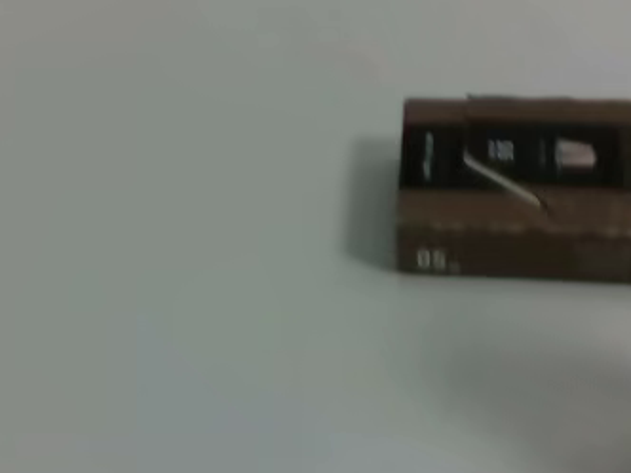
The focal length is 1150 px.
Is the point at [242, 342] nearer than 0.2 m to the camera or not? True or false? false
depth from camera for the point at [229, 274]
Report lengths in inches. 19.1 in
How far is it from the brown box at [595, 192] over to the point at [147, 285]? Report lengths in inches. 7.3 in
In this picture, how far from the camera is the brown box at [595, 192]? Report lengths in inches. 18.1 in
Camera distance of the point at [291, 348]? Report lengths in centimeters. 46.0 cm
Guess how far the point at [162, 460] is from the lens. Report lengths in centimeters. 42.9 cm
